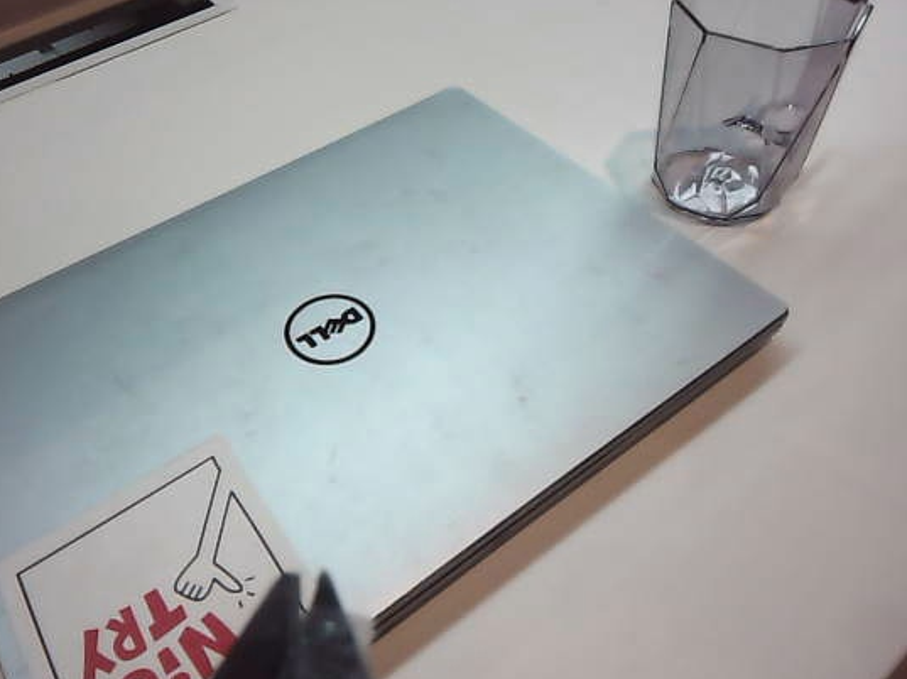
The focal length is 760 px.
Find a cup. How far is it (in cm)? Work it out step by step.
Pixel: (747, 92)
Edges: (666, 48), (822, 117)
Size in pixels = √((822 - 666)² + (117 - 48)²) = 171 px
Real size ≈ 7.4 cm
Distance from the camera = focal length × real size / size in pixels = 760 × 7.4 / 171 = 32.9 cm
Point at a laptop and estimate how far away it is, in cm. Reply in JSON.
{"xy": [335, 347], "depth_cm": 32.8}
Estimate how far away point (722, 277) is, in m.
0.34
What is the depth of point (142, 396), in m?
0.32
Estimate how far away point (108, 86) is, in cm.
51.9
